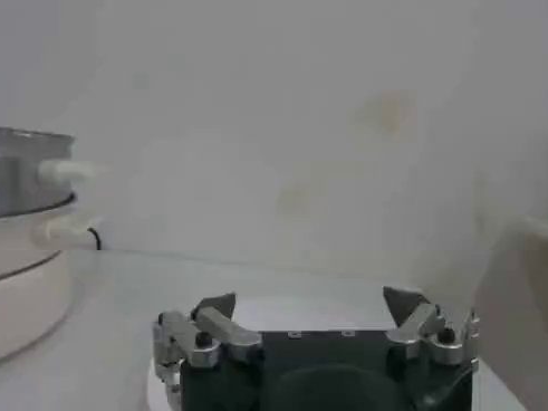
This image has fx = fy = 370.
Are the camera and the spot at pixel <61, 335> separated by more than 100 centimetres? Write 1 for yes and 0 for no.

0

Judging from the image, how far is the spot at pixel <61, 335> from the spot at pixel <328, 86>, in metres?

It comes to 0.55 metres.

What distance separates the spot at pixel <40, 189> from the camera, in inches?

Estimated at 15 inches.

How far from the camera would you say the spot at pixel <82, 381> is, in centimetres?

Depth: 37 centimetres.

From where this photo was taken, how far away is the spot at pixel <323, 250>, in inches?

About 28 inches.

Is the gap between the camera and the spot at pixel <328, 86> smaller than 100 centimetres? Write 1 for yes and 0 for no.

1

